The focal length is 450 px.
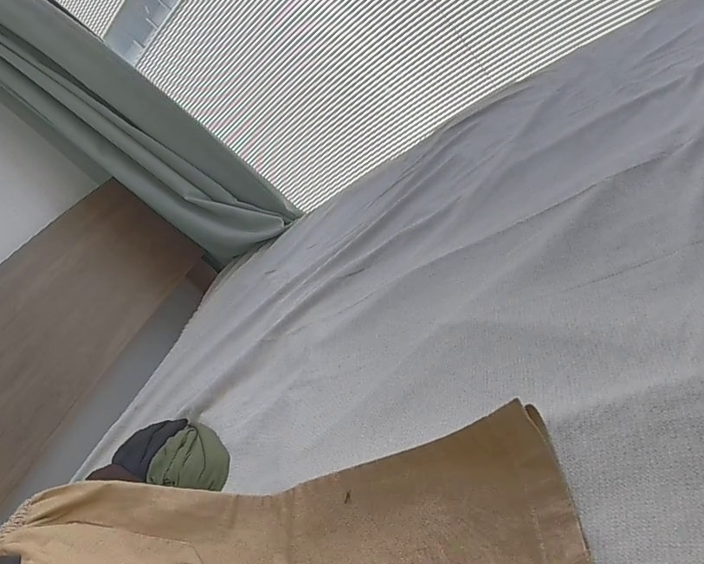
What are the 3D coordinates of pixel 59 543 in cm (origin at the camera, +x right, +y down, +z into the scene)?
(-22.3, 19.5, 25.4)

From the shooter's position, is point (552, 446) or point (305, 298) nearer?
point (552, 446)

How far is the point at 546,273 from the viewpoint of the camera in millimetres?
388

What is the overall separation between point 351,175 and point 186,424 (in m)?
0.928

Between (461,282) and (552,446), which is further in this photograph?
(461,282)

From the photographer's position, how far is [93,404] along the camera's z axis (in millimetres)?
924

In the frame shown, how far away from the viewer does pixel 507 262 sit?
0.441 metres

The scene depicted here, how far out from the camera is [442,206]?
67.0cm

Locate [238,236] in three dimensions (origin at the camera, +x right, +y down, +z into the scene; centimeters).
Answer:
(-32.0, -13.8, 130.7)

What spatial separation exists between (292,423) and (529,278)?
26.0cm

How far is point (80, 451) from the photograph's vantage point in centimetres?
83.9

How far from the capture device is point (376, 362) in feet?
1.439

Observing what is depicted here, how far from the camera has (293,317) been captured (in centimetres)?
67.4

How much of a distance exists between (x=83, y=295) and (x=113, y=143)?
1.543 ft

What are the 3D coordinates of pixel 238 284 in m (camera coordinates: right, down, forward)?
(-0.284, 0.000, 1.140)

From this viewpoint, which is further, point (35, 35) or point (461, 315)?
point (35, 35)

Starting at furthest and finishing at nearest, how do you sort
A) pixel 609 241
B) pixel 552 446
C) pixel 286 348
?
pixel 286 348 > pixel 609 241 > pixel 552 446

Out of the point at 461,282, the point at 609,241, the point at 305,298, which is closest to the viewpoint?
the point at 609,241

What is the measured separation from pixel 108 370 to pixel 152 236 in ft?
1.610

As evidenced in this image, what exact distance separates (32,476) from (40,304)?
1.441 ft

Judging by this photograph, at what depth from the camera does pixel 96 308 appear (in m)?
1.062

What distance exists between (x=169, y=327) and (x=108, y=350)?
21.1 cm

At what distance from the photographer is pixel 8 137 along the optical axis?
1.141 metres
